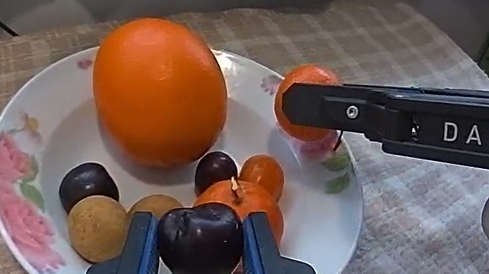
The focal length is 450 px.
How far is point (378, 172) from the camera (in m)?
0.267
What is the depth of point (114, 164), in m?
0.228
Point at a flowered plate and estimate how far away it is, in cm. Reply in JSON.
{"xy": [49, 130], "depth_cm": 21.7}
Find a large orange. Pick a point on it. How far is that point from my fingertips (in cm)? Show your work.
Where the fingertips would meet: at (200, 227), depth ≈ 13.1 cm
Large orange: at (158, 85), depth ≈ 19.9 cm
Forward = object depth - fingertip depth = 19.9 - 13.1 = 6.8 cm
Right of the fingertips ≈ -1.9 cm
Down from the fingertips ≈ -4.6 cm
Straight-line distance = √(forward² + right² + down²) = √(6.8² + (-1.9)² + (-4.6)²) = 8.4 cm
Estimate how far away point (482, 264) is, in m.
0.218
